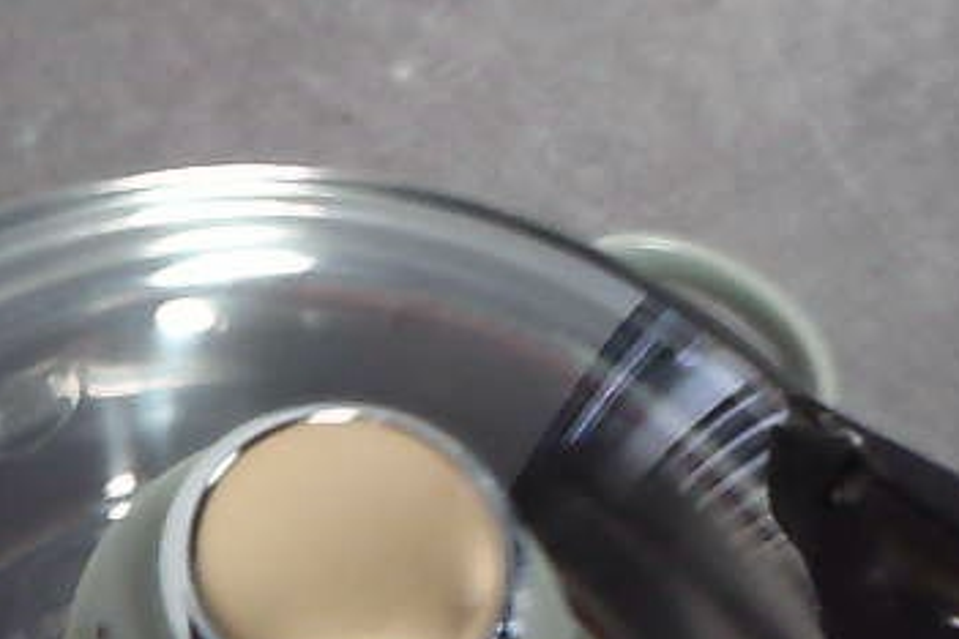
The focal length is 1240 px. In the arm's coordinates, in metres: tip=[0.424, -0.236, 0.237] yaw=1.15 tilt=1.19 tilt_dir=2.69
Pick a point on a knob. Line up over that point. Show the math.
Knob: at (348, 585)
Spot straight below the gripper: (341, 574)
Error right in the picture ≈ 0.001 m
Error up in the picture ≈ -0.002 m
Picture right, in the arm's axes = (cos(yaw), sin(yaw)) = (cos(1.15), sin(1.15)) = (0.408, 0.913)
Picture up, in the arm's axes = (-sin(yaw), cos(yaw)) = (-0.913, 0.408)
Move = error right × picture right + error up × picture up = 0.001 × (0.408, 0.913) + (-0.002) × (-0.913, 0.408) = (0.002, 0.000) m
Target = tip + move = (0.424, -0.236) + (0.002, 0.000) = (0.426, -0.236) m
Distance to move = √(0.002² + 0.000²) = 0.002 m
Lined up already (within 0.02 m)? 0.002 < 0.02, so yes
